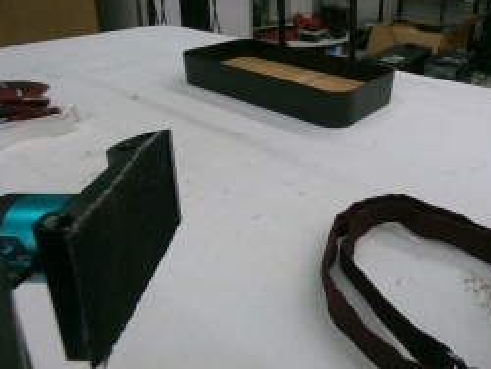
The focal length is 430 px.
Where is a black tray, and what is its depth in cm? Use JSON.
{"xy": [328, 108], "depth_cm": 33.2}
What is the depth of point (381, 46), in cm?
267.3
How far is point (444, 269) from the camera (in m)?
0.19
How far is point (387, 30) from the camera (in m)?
2.63
